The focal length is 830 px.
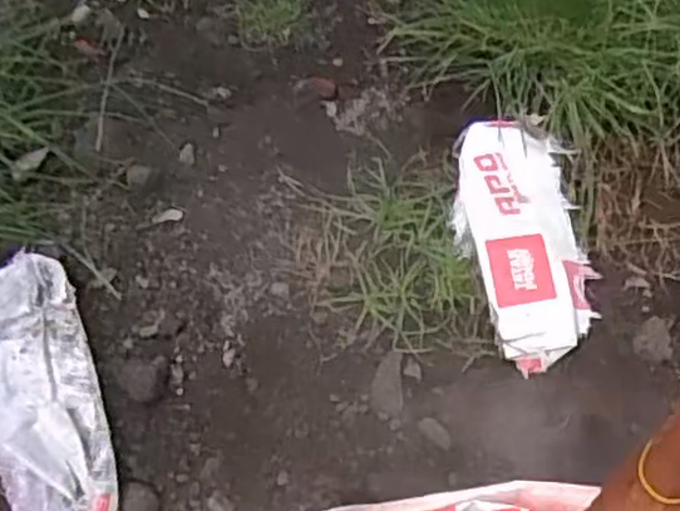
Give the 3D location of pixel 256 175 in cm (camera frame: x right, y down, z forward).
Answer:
(-12.4, -12.2, 129.7)

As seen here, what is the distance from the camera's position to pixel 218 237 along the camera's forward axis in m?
1.257

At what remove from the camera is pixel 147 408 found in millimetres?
1133

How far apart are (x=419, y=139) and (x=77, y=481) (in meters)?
0.678

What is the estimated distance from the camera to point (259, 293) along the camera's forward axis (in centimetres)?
121.3

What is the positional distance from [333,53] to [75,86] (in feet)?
1.290

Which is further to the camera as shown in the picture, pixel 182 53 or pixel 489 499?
pixel 182 53

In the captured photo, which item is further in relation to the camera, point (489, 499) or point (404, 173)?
point (404, 173)

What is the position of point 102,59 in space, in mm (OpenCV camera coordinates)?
(-369, -308, 1377)

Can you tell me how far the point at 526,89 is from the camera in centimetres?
127.1

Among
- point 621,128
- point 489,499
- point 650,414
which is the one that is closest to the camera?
point 489,499

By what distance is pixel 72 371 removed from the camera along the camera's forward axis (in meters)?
1.156

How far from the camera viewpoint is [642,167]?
49.09 inches

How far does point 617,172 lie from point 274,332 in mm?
571

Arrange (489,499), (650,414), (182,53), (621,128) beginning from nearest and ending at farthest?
1. (489,499)
2. (650,414)
3. (621,128)
4. (182,53)

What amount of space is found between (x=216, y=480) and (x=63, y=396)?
0.231 metres

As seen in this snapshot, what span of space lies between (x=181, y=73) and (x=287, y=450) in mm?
621

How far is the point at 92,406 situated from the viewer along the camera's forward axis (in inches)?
44.35

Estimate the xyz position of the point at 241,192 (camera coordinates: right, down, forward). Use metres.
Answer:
(-0.145, -0.094, 1.284)

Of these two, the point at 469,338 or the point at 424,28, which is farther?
the point at 424,28

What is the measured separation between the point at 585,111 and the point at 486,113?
0.518 feet

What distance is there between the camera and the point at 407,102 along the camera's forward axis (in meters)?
1.323

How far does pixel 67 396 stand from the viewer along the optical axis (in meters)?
1.136
